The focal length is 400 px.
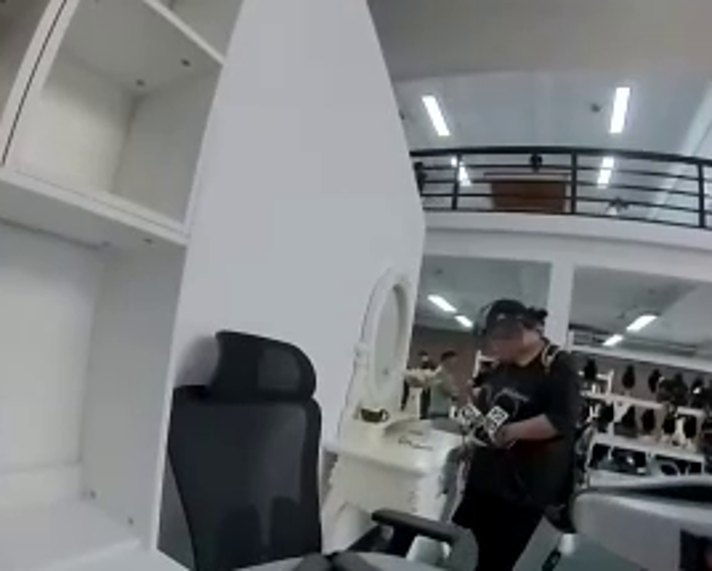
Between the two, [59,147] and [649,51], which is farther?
[649,51]

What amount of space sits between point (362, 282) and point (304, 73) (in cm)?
87.3

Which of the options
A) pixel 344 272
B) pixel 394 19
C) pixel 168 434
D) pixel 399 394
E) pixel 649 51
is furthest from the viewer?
pixel 394 19

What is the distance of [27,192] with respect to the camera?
1.265 ft

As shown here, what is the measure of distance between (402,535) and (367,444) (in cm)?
67.2

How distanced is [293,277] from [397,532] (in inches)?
32.27

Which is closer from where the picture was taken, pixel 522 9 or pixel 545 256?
pixel 545 256

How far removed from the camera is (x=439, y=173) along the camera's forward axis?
4791 mm

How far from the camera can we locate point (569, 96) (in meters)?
4.70

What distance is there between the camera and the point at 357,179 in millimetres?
1645

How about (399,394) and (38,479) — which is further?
(399,394)

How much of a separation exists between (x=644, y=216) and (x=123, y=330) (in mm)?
4752

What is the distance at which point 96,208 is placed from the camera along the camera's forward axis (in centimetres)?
45.4

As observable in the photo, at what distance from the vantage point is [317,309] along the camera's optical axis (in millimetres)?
1413

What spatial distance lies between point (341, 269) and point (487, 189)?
138.08 inches

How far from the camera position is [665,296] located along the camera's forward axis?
4123 mm

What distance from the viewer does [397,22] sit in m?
4.80

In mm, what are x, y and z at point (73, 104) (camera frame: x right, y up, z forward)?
(-488, 338, 606)

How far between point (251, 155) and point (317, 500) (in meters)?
0.99

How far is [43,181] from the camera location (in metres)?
0.39

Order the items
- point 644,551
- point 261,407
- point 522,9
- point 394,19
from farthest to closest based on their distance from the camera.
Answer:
point 394,19, point 522,9, point 261,407, point 644,551

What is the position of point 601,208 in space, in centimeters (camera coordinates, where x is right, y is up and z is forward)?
(260.9, 89.2, 398.6)

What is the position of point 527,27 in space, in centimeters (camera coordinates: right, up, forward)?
(199.3, 308.7, 429.1)
